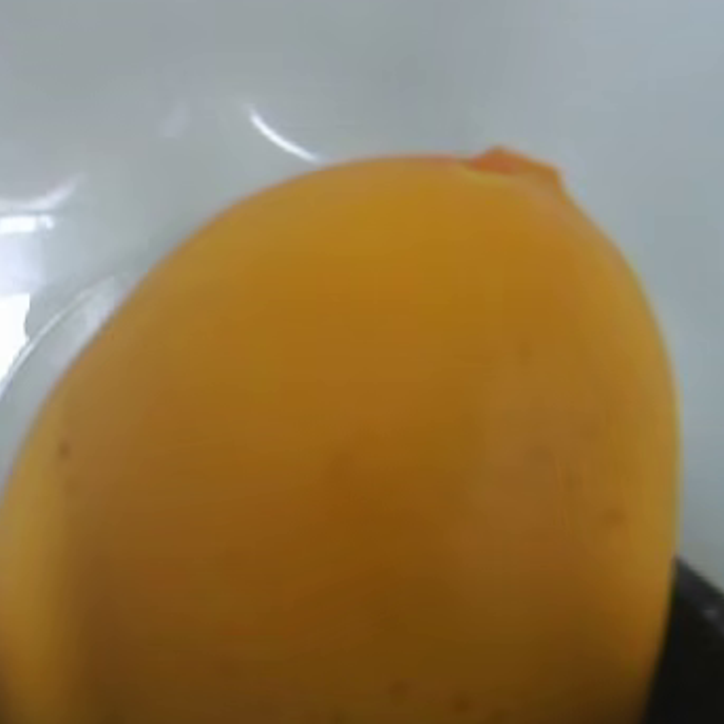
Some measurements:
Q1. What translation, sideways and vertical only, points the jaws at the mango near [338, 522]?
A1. right: 0.2cm and up: 3.4cm

